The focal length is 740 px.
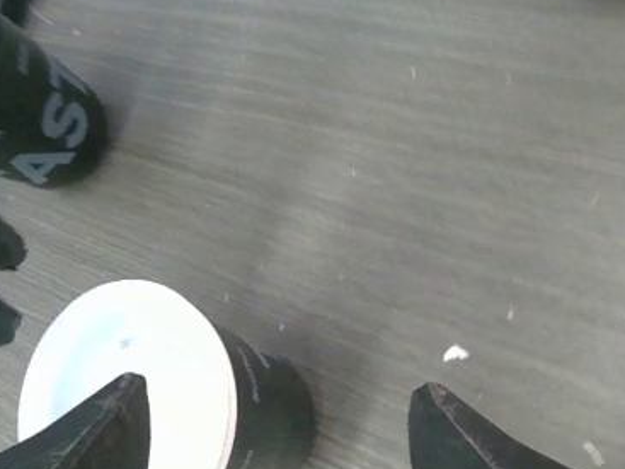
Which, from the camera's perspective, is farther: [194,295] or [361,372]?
[194,295]

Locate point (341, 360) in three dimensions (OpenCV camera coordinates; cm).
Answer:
(1.3, 5.6, 32.4)

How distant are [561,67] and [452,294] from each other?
105 millimetres

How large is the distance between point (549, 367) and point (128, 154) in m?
0.25

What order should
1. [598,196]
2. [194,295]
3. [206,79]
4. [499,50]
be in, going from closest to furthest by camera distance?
[598,196] → [499,50] → [194,295] → [206,79]

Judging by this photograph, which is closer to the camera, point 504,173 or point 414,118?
point 504,173

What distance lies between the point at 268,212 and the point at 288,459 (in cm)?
12.4

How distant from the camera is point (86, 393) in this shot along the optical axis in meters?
0.24

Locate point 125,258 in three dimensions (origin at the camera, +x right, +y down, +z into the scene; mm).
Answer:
(-101, 13, 395)

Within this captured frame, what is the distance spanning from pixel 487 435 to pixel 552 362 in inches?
7.41

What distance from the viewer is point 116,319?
24.8 centimetres

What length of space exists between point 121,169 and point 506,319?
0.748 feet

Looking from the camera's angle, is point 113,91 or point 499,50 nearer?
point 499,50

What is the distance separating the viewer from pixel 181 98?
40.7cm

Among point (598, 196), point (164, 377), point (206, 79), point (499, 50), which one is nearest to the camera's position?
point (164, 377)

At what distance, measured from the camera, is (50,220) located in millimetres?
427

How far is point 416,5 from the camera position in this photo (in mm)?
357

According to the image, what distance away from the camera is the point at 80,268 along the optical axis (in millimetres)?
407

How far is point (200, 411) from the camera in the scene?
0.23 metres

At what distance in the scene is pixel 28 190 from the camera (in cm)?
44.2

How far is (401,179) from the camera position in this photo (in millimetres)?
335

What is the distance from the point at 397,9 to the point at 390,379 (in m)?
0.17

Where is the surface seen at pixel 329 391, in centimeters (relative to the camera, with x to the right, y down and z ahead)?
(0.8, 7.0, 32.2)
